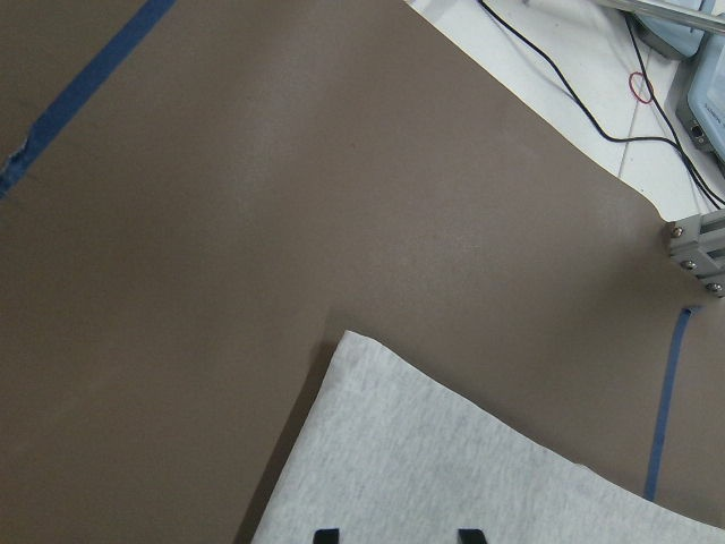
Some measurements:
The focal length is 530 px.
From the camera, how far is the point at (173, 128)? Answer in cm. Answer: 25.3 cm.
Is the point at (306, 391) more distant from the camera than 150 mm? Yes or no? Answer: Yes.
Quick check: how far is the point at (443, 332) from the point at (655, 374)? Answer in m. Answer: 0.177 m.
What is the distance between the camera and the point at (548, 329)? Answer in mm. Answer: 331 mm.
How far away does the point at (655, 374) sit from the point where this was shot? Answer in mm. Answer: 365 mm.
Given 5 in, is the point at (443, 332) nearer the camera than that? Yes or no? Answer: No.
